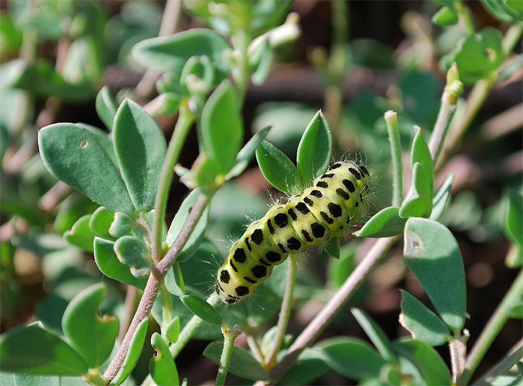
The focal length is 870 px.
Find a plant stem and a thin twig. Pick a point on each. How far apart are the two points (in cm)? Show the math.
Plant stem: at (167, 176), depth ≈ 7.9 cm
Thin twig: at (284, 309), depth ≈ 9.7 cm
Gap in the image plane ≈ 1.8 cm
Depth gap = 9.7 - 7.9 = 1.8 cm
Total distance = sqrt(gap in the image plane^2 + depth gap^2) = sqrt(1.8^2 + 1.8^2) = 2.5 cm
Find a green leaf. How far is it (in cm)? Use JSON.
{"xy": [437, 268], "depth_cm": 9.0}
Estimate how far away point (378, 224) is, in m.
0.087
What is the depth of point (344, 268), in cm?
12.9
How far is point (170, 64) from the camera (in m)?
0.097
